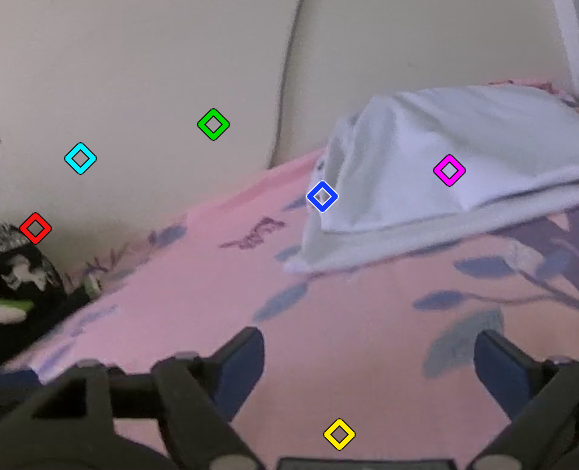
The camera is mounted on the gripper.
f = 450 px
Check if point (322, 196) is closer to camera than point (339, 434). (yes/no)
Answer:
no
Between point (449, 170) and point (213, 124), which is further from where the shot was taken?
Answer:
point (213, 124)
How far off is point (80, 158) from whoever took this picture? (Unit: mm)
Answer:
518
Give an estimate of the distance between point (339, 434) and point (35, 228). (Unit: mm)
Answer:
542
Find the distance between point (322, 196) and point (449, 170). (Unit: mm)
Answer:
97
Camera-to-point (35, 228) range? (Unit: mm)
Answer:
552
